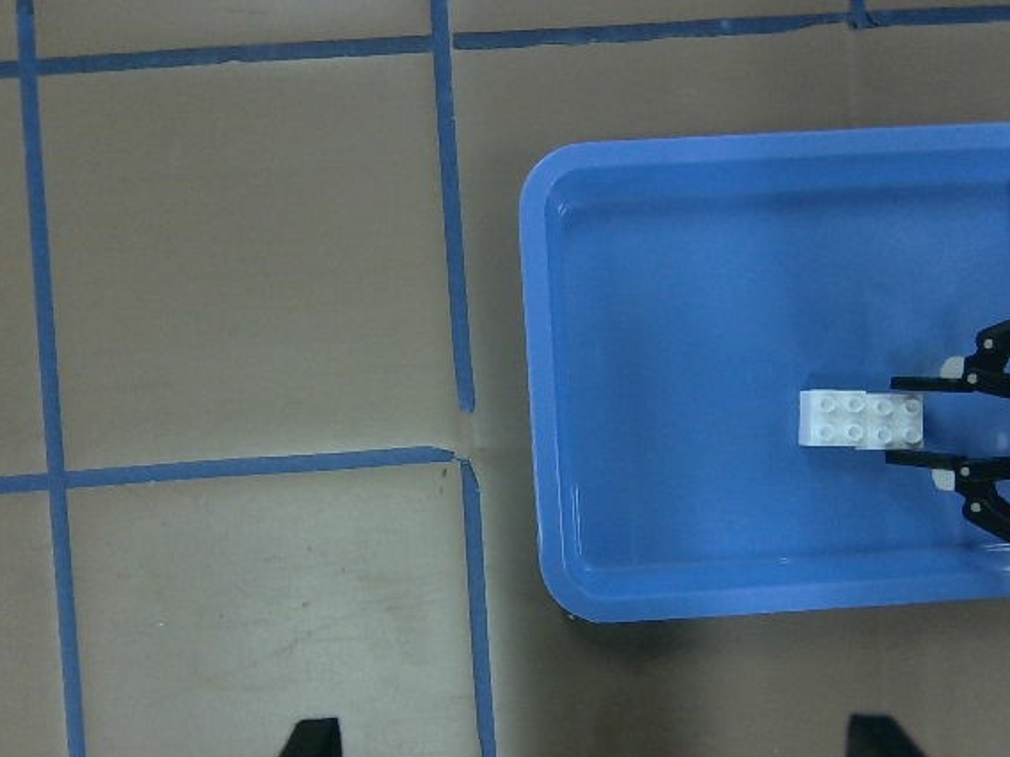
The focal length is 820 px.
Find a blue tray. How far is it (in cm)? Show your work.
Position in the image: (713, 276)
Edge pixels: (806, 134), (829, 606)
Size in the image = √((829 − 806)² + (606 − 134)²) = 473 px
True size ≈ 26.5 cm
Distance from the camera = focal length × true size ÷ size in the image = 820 × 26.5 ÷ 473 = 45.9 cm
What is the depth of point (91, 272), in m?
0.49
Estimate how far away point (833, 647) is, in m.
0.49
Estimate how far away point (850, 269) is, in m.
0.49
